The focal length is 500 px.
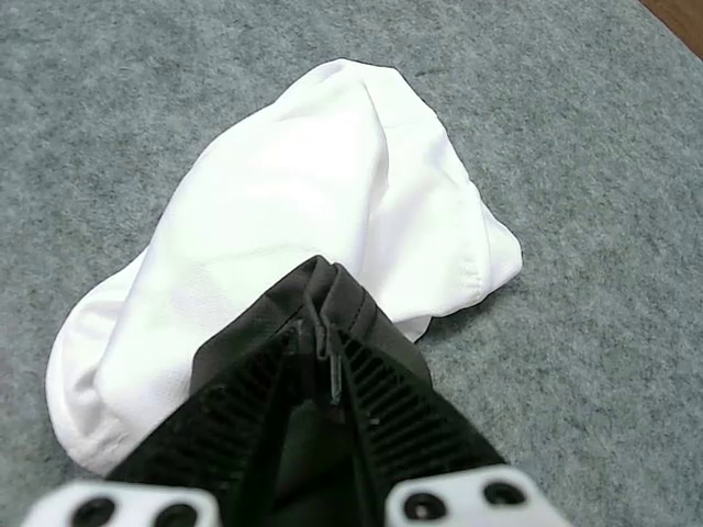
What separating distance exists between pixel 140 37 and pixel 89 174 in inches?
3.73

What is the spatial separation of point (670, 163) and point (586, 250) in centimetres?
9.2

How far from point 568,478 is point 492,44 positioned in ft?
0.827

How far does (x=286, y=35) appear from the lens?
11.80 inches

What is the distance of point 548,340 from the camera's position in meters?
0.231

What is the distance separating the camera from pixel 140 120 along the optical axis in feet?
0.850

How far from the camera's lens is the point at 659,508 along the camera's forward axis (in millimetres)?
205

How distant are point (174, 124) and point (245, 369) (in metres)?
0.189

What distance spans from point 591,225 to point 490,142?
70 millimetres

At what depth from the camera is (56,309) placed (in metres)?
0.213

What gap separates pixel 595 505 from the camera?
0.665 feet

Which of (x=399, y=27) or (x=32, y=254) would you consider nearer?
(x=32, y=254)

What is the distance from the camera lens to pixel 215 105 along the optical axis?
0.270 meters

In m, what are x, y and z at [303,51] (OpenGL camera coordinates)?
(-0.021, 0.122, -0.297)

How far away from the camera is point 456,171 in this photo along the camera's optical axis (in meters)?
0.251

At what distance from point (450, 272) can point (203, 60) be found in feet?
0.597

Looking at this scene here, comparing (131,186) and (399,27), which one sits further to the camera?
(399,27)

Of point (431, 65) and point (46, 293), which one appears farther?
point (431, 65)

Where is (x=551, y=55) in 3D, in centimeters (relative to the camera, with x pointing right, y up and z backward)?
(13.5, 12.9, -32.0)

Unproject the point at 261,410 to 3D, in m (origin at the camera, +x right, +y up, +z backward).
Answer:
(-0.015, -0.030, -0.099)

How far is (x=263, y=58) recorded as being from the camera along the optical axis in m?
0.290
